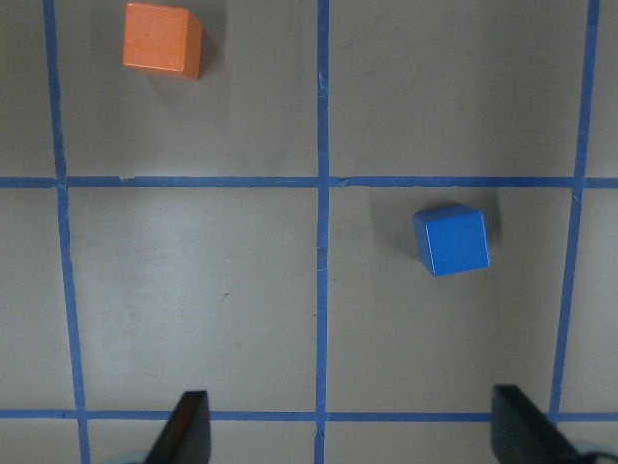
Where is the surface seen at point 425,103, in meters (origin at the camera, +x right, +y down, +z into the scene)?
(0.106, -0.117, 0.423)

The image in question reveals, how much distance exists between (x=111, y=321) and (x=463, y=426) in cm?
37.2

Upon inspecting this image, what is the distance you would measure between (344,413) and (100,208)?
31.6 cm

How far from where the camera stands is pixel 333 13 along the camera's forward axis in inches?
16.17

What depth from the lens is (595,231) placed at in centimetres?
44.1

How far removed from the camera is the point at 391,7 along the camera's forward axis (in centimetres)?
40.9

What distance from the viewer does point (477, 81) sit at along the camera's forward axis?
16.49 inches

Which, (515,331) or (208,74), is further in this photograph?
(515,331)

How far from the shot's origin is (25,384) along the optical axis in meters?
0.476

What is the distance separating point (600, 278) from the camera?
1.473 feet

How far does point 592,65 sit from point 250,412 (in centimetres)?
46.5

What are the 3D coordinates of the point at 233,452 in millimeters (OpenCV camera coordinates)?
(-79, 230, 487)

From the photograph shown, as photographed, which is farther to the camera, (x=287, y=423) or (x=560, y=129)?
(x=287, y=423)

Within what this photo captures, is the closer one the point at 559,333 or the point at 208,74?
the point at 208,74

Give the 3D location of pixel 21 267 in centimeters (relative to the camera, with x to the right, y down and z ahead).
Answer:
(-28.0, 3.5, 45.5)

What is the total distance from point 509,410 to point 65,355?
0.460 m

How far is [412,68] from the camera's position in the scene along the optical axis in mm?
418

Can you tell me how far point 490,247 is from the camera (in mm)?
445

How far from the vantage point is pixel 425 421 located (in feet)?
1.565

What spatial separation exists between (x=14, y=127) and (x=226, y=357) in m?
0.295

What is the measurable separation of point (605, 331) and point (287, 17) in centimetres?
42.9
